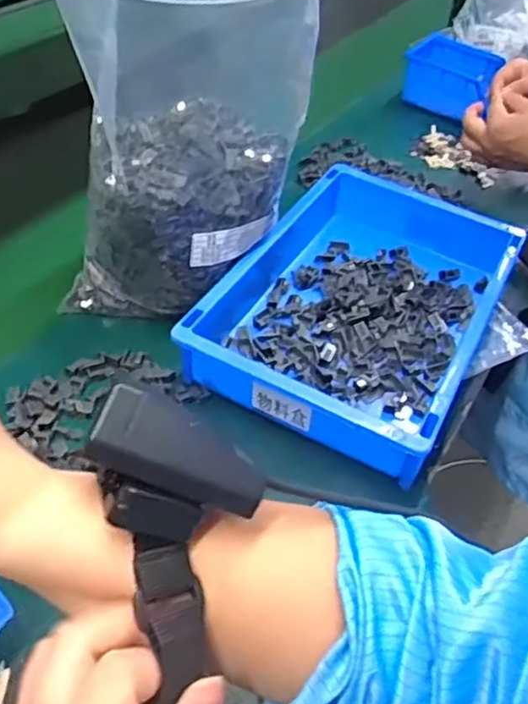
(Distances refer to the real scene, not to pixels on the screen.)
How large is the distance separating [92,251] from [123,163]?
108 mm

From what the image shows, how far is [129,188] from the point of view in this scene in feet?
1.65

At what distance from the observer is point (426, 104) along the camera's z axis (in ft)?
3.16

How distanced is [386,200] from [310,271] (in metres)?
0.13

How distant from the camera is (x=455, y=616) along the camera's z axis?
0.25 m

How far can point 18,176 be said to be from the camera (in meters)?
0.94

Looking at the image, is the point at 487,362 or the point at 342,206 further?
the point at 342,206

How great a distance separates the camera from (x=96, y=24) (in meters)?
0.46

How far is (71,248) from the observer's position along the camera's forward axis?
65.8 centimetres

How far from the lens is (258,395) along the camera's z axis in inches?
20.58

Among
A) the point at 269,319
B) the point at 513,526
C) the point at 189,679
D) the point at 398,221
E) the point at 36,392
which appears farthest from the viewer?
the point at 513,526

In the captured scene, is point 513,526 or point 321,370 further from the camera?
point 513,526

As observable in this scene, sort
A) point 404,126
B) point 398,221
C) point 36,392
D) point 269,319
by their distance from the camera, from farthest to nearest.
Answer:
point 404,126, point 398,221, point 269,319, point 36,392

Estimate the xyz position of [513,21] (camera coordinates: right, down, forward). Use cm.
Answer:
(39.3, -52.2, 102.4)

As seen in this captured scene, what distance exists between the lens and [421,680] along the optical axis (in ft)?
0.83

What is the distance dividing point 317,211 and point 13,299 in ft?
1.05

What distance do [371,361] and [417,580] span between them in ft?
1.06

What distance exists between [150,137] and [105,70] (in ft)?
0.25

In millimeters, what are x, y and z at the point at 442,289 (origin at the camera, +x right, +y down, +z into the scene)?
(179, -63, 658)

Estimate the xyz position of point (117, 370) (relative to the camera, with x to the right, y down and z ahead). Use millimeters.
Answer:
(-122, 14, 565)

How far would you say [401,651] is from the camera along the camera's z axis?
0.26 meters

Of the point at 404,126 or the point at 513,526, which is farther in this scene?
the point at 513,526

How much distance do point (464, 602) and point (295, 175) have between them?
0.67m
